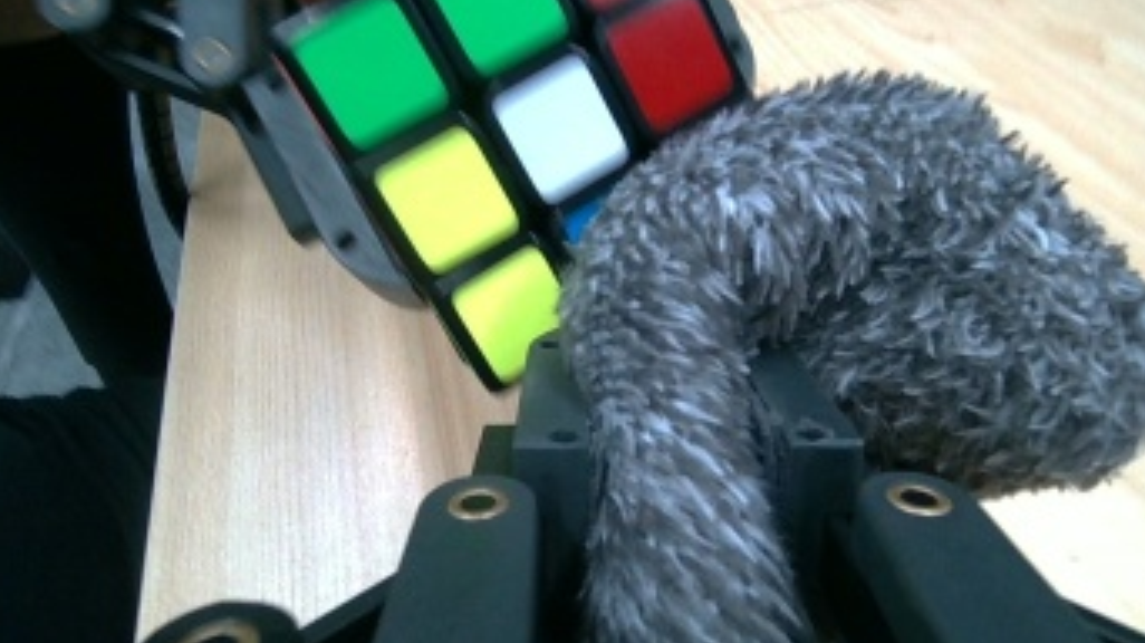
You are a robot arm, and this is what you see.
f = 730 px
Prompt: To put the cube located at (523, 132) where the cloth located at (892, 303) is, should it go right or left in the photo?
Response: right

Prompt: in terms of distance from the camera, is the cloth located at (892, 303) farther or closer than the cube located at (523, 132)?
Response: closer

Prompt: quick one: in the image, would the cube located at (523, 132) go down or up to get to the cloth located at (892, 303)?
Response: down

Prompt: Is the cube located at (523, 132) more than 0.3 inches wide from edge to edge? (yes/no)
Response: yes

